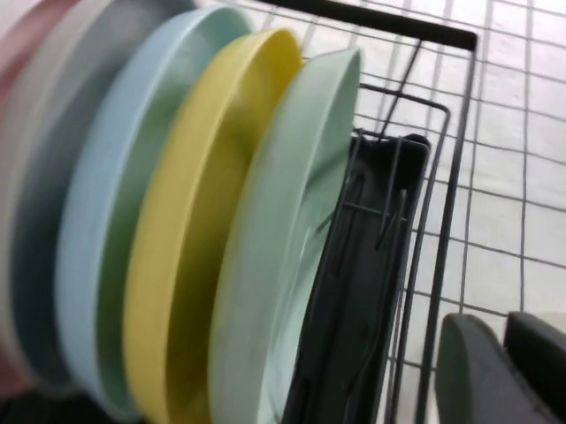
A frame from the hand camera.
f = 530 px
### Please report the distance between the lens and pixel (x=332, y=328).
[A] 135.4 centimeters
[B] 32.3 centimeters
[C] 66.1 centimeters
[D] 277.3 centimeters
B

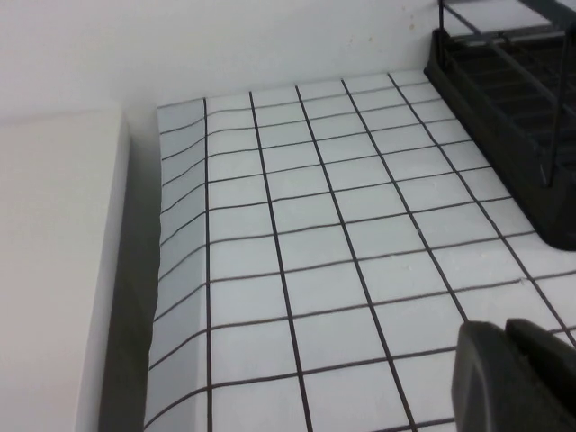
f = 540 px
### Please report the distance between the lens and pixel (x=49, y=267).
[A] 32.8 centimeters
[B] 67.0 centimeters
A

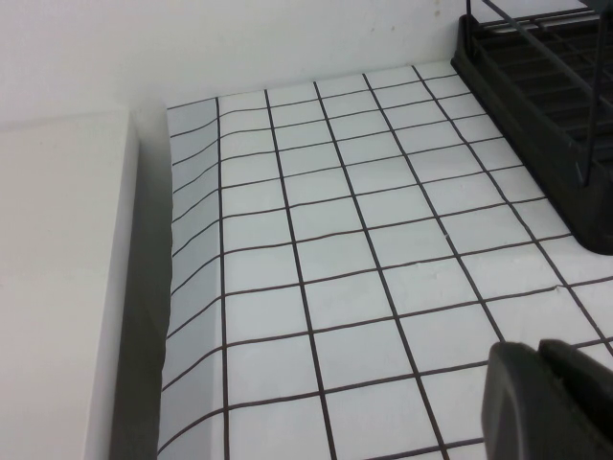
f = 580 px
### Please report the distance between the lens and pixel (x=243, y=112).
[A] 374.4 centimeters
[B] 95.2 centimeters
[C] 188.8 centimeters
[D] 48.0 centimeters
D

